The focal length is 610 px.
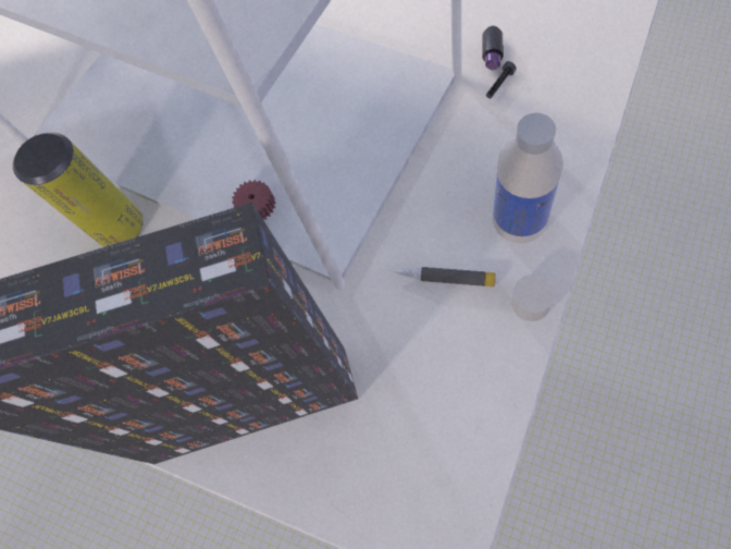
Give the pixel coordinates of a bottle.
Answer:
(527, 180)

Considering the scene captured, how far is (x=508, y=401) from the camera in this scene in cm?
53.4

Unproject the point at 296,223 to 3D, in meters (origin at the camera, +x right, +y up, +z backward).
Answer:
(-0.069, 0.051, -0.624)

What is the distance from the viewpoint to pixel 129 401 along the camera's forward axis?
0.40m

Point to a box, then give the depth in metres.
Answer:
[139, 344], 0.324 metres

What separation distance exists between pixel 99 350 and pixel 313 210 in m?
0.34

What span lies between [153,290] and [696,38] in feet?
6.37

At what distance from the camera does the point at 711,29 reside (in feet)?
5.77

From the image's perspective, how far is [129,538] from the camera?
4.728 ft

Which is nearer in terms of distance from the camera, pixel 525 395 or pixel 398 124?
pixel 525 395

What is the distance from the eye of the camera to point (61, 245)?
0.67 metres

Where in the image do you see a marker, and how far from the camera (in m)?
[450,276], 0.573 m

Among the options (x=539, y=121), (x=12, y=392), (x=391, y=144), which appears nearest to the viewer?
(x=12, y=392)

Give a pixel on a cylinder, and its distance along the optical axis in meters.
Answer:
(532, 297), 0.542 meters

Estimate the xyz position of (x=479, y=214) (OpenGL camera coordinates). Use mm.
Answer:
(115, 61, -609)

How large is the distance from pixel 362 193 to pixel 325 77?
158mm

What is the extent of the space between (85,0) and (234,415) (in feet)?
1.00

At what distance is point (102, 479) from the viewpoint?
150.4cm

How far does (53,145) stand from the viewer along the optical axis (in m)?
0.54

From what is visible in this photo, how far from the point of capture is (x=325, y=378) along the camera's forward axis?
46.9 centimetres

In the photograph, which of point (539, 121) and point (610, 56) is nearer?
point (539, 121)
